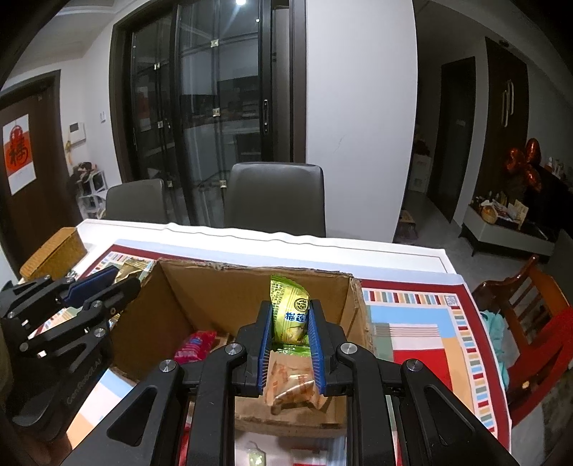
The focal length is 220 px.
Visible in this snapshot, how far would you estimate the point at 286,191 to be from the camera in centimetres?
77.5

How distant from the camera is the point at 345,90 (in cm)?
88.4

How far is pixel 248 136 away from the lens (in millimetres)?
1232

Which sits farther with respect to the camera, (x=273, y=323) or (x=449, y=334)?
(x=449, y=334)

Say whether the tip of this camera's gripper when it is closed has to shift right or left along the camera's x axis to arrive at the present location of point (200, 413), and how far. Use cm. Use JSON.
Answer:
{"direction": "left", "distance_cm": 2.5}

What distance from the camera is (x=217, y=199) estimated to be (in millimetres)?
1548

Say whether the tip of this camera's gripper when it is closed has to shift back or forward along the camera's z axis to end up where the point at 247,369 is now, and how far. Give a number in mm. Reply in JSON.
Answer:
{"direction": "back", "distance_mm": 62}

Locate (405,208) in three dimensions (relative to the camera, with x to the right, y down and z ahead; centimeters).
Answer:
(142.1, -46.6, 241.3)

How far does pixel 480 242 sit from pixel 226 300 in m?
2.29

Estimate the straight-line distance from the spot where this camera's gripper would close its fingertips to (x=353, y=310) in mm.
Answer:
94

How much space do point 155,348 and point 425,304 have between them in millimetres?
448

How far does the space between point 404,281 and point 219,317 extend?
35.8cm

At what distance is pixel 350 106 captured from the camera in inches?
36.60

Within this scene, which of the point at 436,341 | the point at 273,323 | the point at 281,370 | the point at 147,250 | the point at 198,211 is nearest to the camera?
the point at 273,323

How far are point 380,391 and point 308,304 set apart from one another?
0.06m

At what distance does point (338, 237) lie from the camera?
54.55 inches

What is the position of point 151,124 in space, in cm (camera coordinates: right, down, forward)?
(-107.3, -95.1, 127.7)

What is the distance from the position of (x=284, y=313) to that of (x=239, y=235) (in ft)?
1.55

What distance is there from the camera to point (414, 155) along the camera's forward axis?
8.627 feet

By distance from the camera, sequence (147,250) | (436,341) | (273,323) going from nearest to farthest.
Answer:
(273,323)
(436,341)
(147,250)

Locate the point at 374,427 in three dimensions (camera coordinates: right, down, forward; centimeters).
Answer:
(2.2, 4.7, 4.0)

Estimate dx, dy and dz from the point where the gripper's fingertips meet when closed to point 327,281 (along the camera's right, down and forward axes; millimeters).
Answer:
(37, -1, 90)

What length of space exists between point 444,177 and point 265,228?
8.988ft

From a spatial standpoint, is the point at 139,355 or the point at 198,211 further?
the point at 198,211

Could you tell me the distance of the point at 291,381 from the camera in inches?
8.56

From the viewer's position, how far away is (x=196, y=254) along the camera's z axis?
0.49m

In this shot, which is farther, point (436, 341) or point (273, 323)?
point (436, 341)
